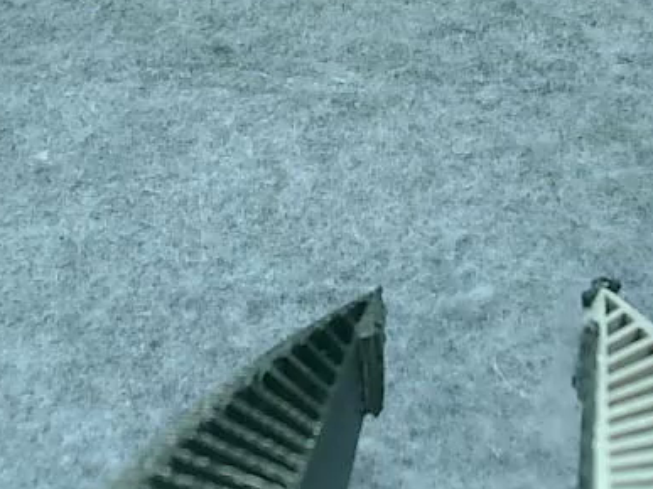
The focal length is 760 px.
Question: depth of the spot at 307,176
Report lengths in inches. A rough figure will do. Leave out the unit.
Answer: 8

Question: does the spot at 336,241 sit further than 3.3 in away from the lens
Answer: yes

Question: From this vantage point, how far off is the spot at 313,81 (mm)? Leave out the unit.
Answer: 209

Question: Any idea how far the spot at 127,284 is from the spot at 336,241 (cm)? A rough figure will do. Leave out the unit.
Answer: 6

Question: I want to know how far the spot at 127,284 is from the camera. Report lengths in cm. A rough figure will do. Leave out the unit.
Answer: 20

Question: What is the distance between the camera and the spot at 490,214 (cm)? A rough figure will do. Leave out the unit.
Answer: 18

